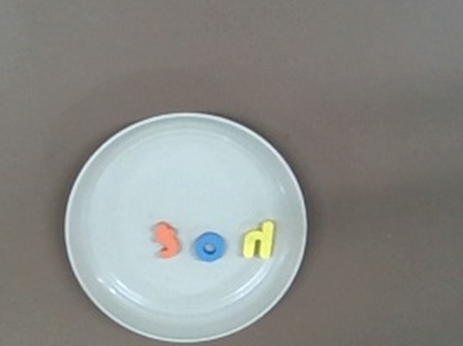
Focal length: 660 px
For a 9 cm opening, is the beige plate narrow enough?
no

